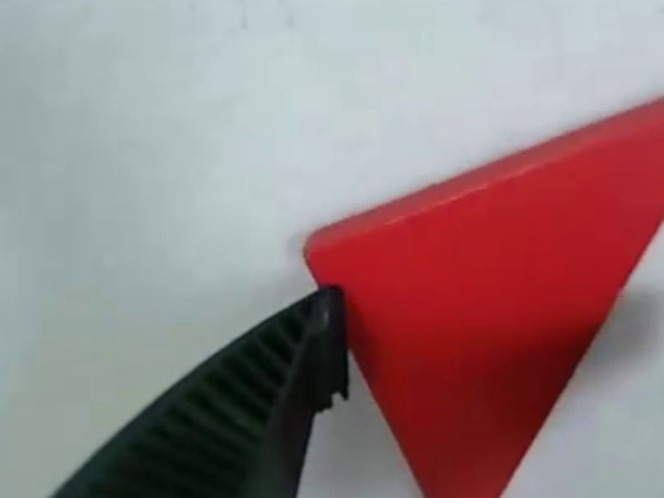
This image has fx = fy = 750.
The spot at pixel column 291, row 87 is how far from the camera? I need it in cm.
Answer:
13cm from the camera.
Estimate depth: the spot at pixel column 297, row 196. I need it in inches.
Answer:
Depth: 5in.
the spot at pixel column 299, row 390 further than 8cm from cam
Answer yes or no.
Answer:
Yes.
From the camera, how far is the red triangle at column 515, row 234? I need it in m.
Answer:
Looks like 0.13m.
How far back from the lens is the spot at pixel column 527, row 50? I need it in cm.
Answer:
Roughly 12cm from the viewpoint.
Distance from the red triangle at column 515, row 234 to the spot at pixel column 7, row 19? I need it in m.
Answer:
The distance is about 0.09m.
